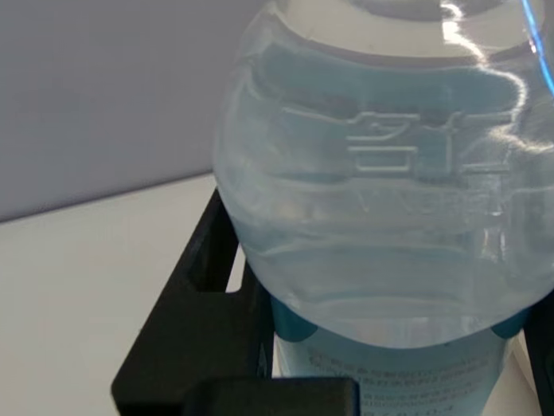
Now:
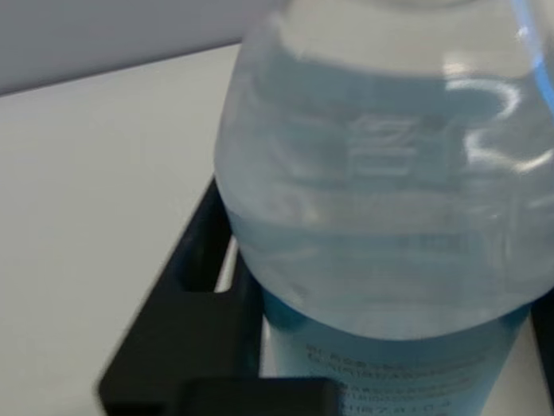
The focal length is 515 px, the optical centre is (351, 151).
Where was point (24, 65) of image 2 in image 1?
[155, 171]
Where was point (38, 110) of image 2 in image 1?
[163, 204]
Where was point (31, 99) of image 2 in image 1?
[157, 195]
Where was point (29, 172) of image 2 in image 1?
[164, 253]
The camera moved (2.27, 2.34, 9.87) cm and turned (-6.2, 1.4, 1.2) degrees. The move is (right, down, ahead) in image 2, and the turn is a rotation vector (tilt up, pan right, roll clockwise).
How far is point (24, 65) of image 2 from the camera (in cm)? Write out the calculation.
Match in image 1: (155, 171)
Lens distortion: small
With the camera's turn undone = (155, 171) rotated by (6.2, -1.4, -1.2) degrees = (140, 119)
Shift in x = 140 - 24 = 116 px
Pixels from centre = 140 - 351 = -211 px
Depth = (focal length × move right - pixels from centre × move ahead) / shift = (515 × 2.27 - (-211) × 9.87) / 116 = (1169.05 - (-2082.57)) / 116 = 3251.62 / 116 = 28.0 cm
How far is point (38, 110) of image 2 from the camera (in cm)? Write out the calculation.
Match in image 1: (163, 204)
Lens distortion: small
With the camera's turn undone = (163, 204) rotated by (6.2, -1.4, -1.2) degrees = (150, 152)
Shift in x = 150 - 38 = 112 px
Pixels from centre = 150 - 351 = -201 px
Depth = (focal length × move right - pixels from centre × move ahead) / shift = (515 × 2.27 - (-201) × 9.87) / 112 = (1169.05 - (-1983.87)) / 112 = 3152.92 / 112 = 28.2 cm
